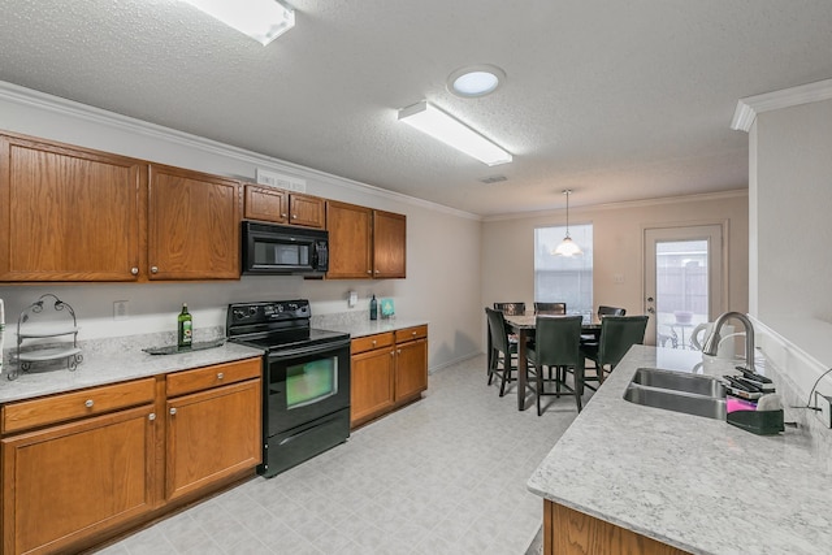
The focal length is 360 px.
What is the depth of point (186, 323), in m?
2.52
